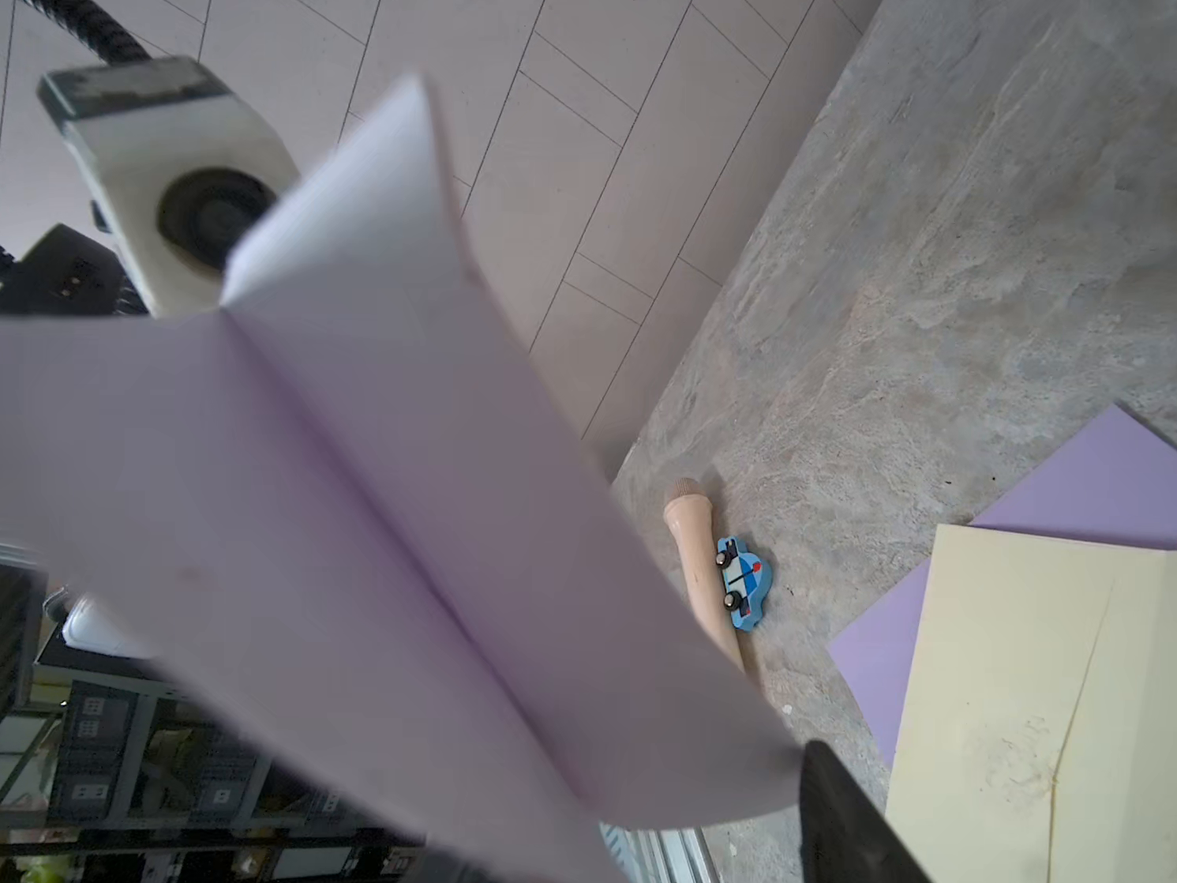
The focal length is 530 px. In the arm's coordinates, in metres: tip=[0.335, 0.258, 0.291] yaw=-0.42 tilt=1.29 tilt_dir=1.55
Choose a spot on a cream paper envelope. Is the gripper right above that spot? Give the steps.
Cream paper envelope: at (1046, 806)
Spot straight below the gripper: (1141, 827)
Error right in the picture ≈ -0.035 m
Error up in the picture ≈ 0.010 m
Picture right, in the arm's axes = (cos(yaw), sin(yaw)) = (cos(-0.42), sin(-0.42)) = (0.913, -0.408)
Picture up, in the arm's axes = (-sin(yaw), cos(yaw)) = (0.408, 0.913)
Move = error right × picture right + error up × picture up = -0.035 × (0.913, -0.408) + 0.010 × (0.408, 0.913) = (-0.028, 0.023) m
Goal = tip + move = (0.335, 0.258) + (-0.028, 0.023) = (0.307, 0.281) m
Distance to move = √((-0.028)² + 0.023²) = 0.036 m
Lined up (within 0.02 m)? 0.036 ≥ 0.02, so no
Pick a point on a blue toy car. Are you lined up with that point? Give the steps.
Blue toy car: at (746, 569)
Spot straight below the gripper: (1141, 827)
Error right in the picture ≈ -0.203 m
Error up in the picture ≈ 0.187 m
Picture right, in the arm's axes = (cos(yaw), sin(yaw)) = (cos(-0.42), sin(-0.42)) = (0.913, -0.408)
Picture up, in the arm's axes = (-sin(yaw), cos(yaw)) = (0.408, 0.913)
Move = error right × picture right + error up × picture up = -0.203 × (0.913, -0.408) + 0.187 × (0.408, 0.913) = (-0.109, 0.254) m
Goal = tip + move = (0.335, 0.258) + (-0.109, 0.254) = (0.226, 0.512) m
Distance to move = √((-0.109)² + 0.254²) = 0.276 m
Lined up (within 0.02 m)? 0.276 ≥ 0.02, so no
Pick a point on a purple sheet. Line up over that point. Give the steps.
Purple sheet: at (1119, 490)
Spot straight below the gripper: (1141, 827)
Error right in the picture ≈ 0.050 m (measured in the arm's xy plane; from this camera angle, the point appears left of the landing spot)
Error up in the picture ≈ 0.135 m
Picture right, in the arm's axes = (cos(yaw), sin(yaw)) = (cos(-0.42), sin(-0.42)) = (0.913, -0.408)
Picture up, in the arm's axes = (-sin(yaw), cos(yaw)) = (0.408, 0.913)
Move = error right × picture right + error up × picture up = 0.050 × (0.913, -0.408) + 0.135 × (0.408, 0.913) = (0.101, 0.103) m
Goal = tip + move = (0.335, 0.258) + (0.101, 0.103) = (0.436, 0.361) m
Distance to move = √(0.101² + 0.103²) = 0.144 m
Lined up to begin with (within 0.02 m)? 0.144 ≥ 0.02, so no
